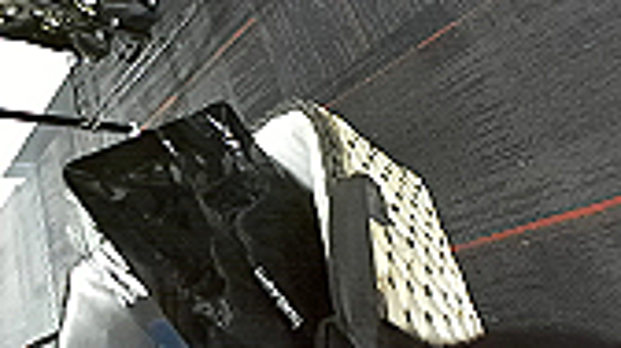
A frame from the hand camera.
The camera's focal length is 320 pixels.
Q1. Compute the depth of the point at (142, 61) in camera coordinates. (Unit: centimetres) Number only.
A1. 105.9

Q2. how far between the point at (415, 90) and the point at (519, 61)
(Unit: centimetres) Number only.
A2. 14.9

Q3. Give the depth of the point at (523, 172) relative to the camera. (Unit: centimetres) Number only.
A3. 46.1

Q4. How far from the point at (142, 61) is the point at (426, 24) (centimetres)? Number only.
A4. 90.9

Q5. For the point at (426, 24) and the point at (349, 105), which is farther from the camera?
A5. point at (349, 105)

